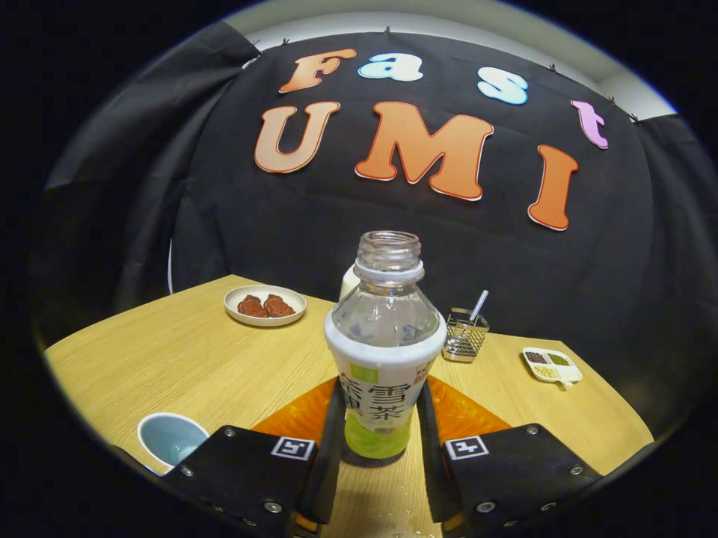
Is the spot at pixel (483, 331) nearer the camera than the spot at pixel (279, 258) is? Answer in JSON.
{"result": true}
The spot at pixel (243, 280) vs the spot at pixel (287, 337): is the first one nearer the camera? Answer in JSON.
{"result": false}
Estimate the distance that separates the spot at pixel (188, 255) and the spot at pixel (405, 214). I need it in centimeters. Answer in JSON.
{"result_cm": 87.0}
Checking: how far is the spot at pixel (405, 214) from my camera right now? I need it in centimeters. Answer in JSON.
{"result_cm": 61.7}
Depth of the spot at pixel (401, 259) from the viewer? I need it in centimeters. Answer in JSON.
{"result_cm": 9.1}
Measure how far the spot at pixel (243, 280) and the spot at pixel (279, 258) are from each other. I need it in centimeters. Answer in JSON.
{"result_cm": 16.2}
